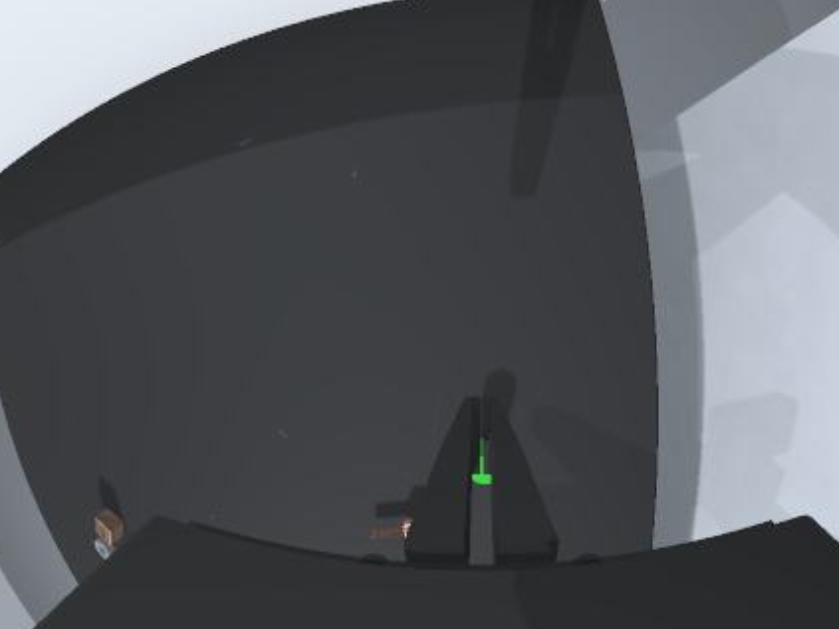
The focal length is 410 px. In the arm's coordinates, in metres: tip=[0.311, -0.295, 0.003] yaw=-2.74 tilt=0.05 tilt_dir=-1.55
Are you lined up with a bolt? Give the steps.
Bolt: pixel (391, 530)
Spot straight below the gripper: (479, 374)
Offset right in the picture ≈ -0.049 m
Offset up in the picture ≈ -0.092 m
Picture right, in the arm's axes = (cos(yaw), sin(yaw)) = (cos(-2.74), sin(-2.74)) = (-0.920, -0.391)
Picture up, in the arm's axes = (-sin(yaw), cos(yaw)) = (0.391, -0.920)
Move = offset right × picture right + offset up × picture up = -0.049 × (-0.920, -0.391) + (-0.092) × (0.391, -0.920) = (0.009, 0.104) m
Goal = tip + move = (0.311, -0.295) + (0.009, 0.104) = (0.320, -0.191) m
Length of the move = √(0.009² + 0.104²) = 0.104 m
Lined up (within 0.02 m)? 0.104 ≥ 0.02, so no
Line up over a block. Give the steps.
Block: pixel (110, 526)
Spot straight below the gripper: (479, 374)
Offset right in the picture ≈ -0.293 m
Offset up in the picture ≈ -0.148 m
Picture right, in the arm's axes = (cos(yaw), sin(yaw)) = (cos(-2.74), sin(-2.74)) = (-0.920, -0.391)
Picture up, in the arm's axes = (-sin(yaw), cos(yaw)) = (0.391, -0.920)
Move = offset right × picture right + offset up × picture up = -0.293 × (-0.920, -0.391) + (-0.148) × (0.391, -0.920) = (0.212, 0.251) m
Goal = tip + move = (0.311, -0.295) + (0.212, 0.251) = (0.523, -0.044) m
Length of the move = √(0.212² + 0.251²) = 0.329 m
Lined up to begin with (within 0.02 m)? 0.329 ≥ 0.02, so no
